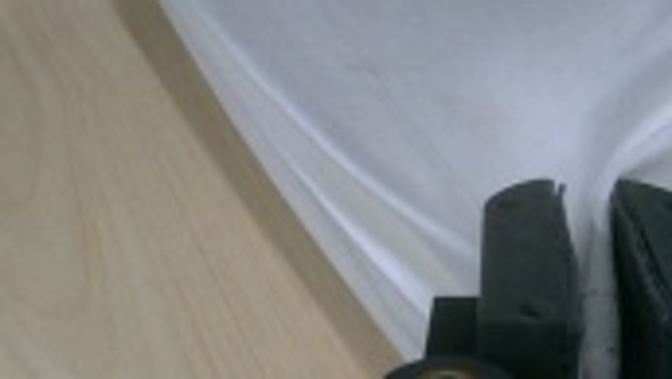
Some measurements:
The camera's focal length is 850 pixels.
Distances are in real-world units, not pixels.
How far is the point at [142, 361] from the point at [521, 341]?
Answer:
99 millimetres
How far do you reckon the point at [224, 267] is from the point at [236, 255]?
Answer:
3 millimetres
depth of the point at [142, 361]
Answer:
158 millimetres
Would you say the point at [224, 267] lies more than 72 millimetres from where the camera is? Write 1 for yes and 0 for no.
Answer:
1
